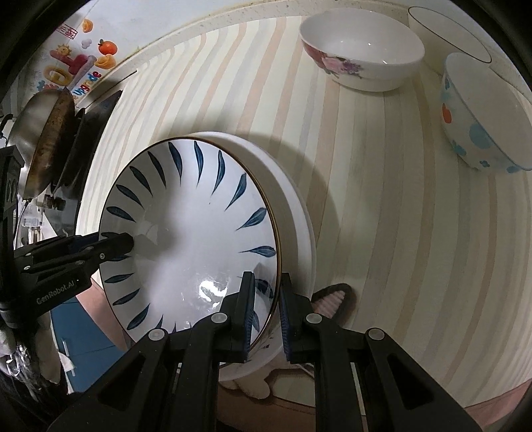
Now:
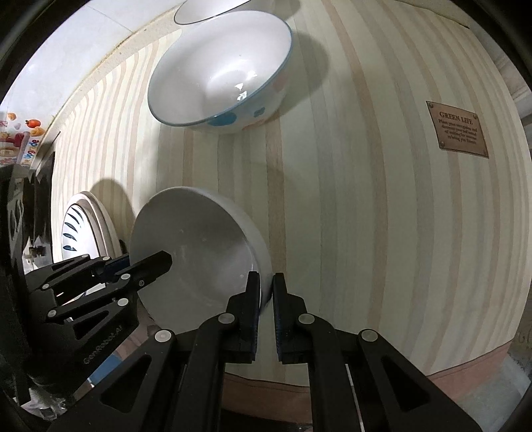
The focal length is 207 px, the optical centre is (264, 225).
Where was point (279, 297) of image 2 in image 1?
on the gripper
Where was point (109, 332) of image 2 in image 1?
on the gripper
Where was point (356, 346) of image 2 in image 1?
on the gripper
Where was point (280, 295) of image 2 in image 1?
on the gripper
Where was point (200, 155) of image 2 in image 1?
[437, 167]
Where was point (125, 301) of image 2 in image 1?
on the gripper
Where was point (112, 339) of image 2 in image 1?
on the gripper
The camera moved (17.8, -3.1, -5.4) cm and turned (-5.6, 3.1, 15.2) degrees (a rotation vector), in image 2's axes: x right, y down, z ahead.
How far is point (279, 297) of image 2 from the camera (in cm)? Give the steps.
Match in image 1: it moves with the camera, so can't triangulate
Estimated depth ≈ 9.4 cm
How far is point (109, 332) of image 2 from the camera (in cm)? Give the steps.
Match in image 1: it moves with the camera, so can't triangulate
Estimated depth ≈ 6.5 cm
